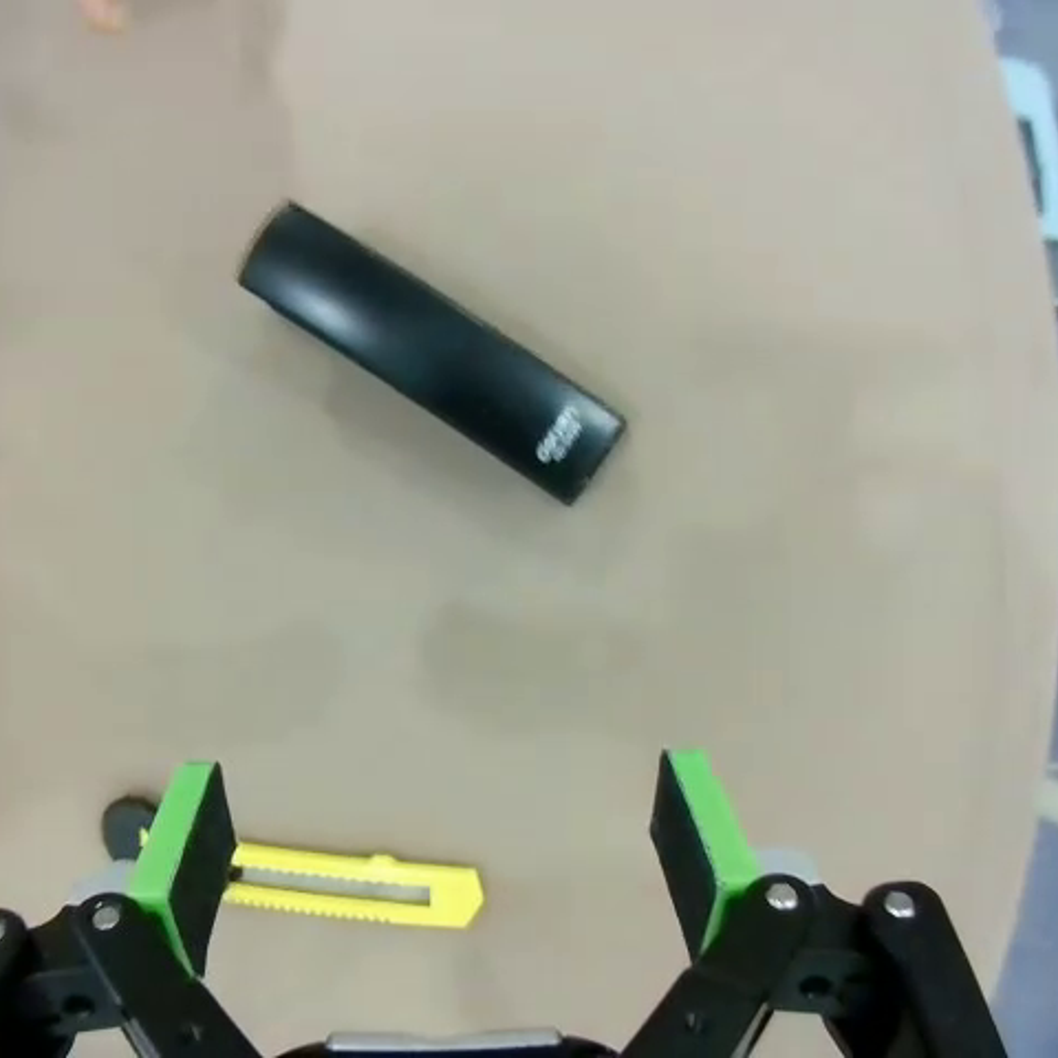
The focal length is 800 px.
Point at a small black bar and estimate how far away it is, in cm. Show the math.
Location: (466, 373)
Edges: (258, 234), (599, 462)
Apparent size = sqrt((599 - 258)^2 + (462 - 234)^2) = 410 px
Real size: about 11.1 cm
Depth = focal length * real size / apparent size = 800 * 11.1 / 410 = 21.7 cm
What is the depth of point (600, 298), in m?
0.239
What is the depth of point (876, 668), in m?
0.234
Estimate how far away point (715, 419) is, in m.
0.236
